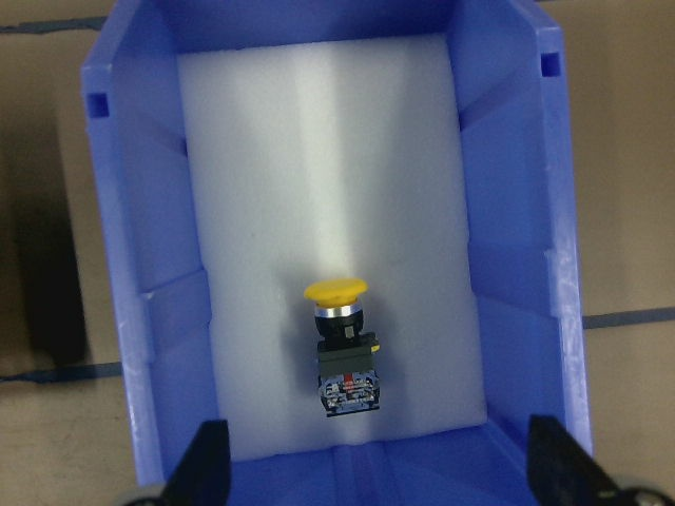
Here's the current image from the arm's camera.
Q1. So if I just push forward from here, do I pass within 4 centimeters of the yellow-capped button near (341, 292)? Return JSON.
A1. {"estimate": true}

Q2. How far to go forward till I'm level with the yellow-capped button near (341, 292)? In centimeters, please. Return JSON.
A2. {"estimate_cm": 12.5}

